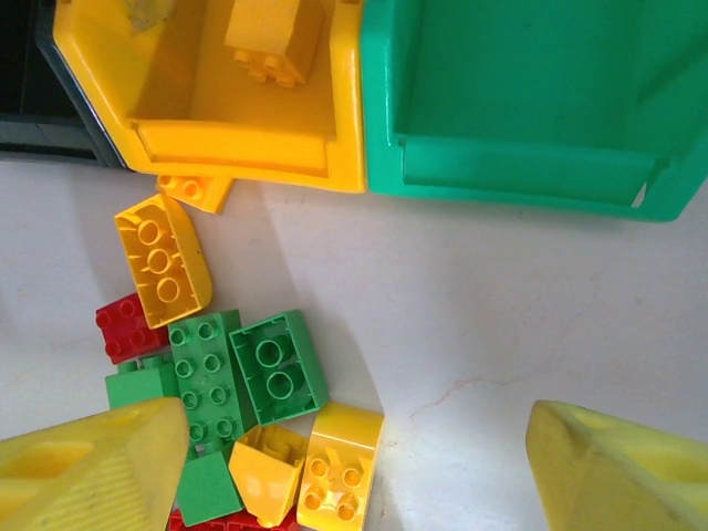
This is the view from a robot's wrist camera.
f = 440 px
Suppose the red block near (122, 321) is centered in the frame; which way should the camera turn to center the yellow lego near (343, 448) instead, left or right?
Right.

Would tapping the red block near (122, 321) from the right move it closer to the middle of the image?
No.

